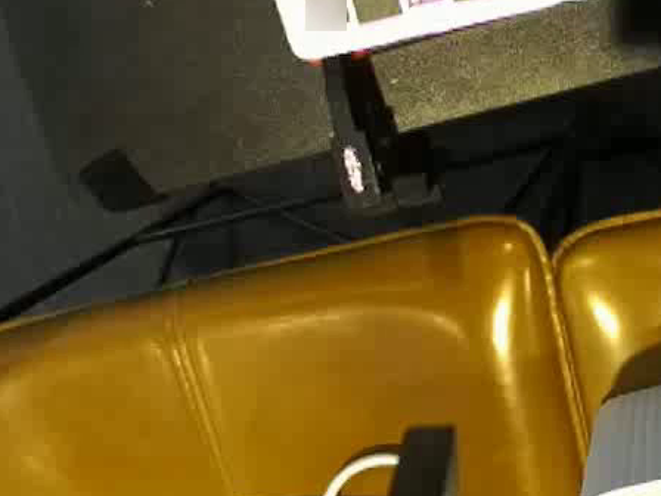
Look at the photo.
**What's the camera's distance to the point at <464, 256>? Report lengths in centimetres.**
58.1 centimeters.

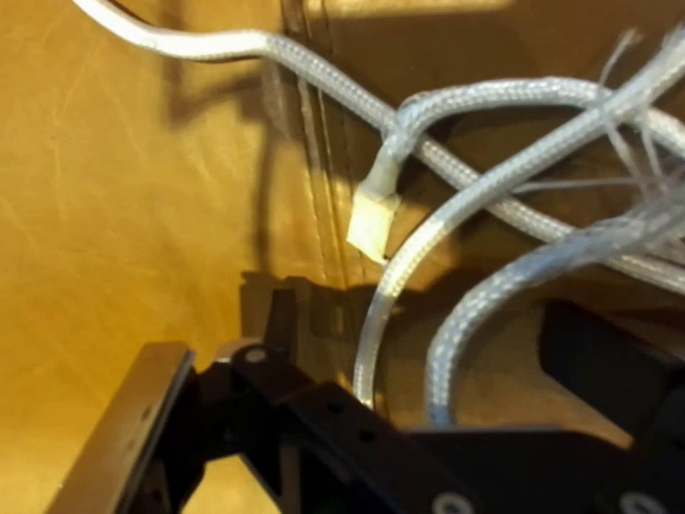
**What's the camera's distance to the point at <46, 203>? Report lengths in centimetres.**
16.2 centimeters.

